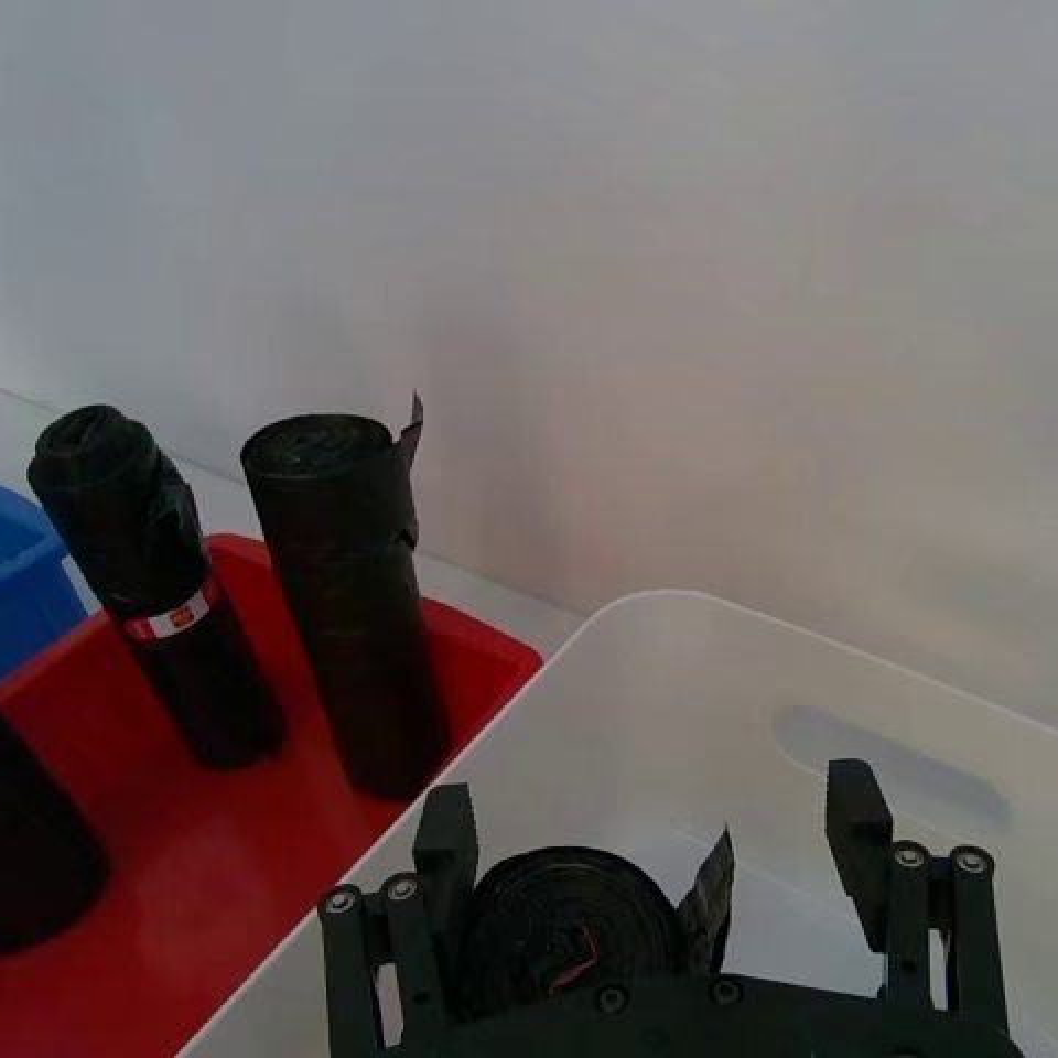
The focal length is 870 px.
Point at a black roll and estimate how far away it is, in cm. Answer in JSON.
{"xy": [117, 501], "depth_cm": 28.0}
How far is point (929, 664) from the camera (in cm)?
35.8
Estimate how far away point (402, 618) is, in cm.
30.7
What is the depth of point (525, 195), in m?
0.319
